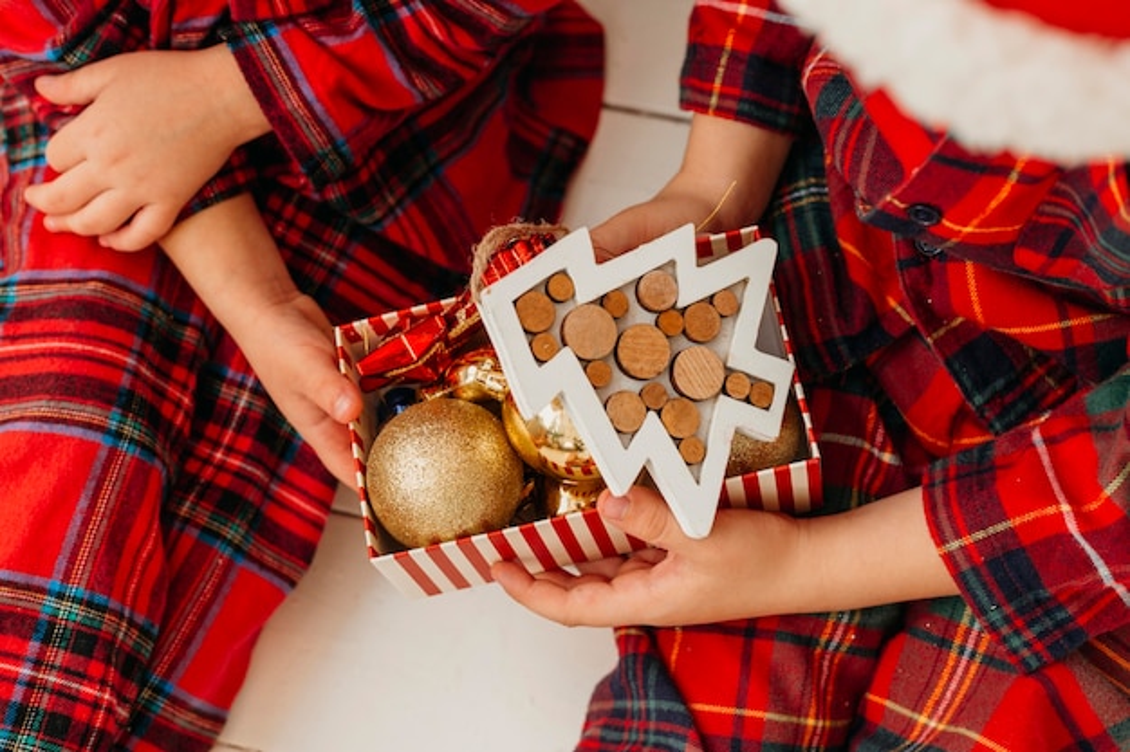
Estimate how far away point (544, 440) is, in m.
0.608
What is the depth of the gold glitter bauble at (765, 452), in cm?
62.4
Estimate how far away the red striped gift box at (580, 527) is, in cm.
66.0
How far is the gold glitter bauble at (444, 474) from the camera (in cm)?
61.7
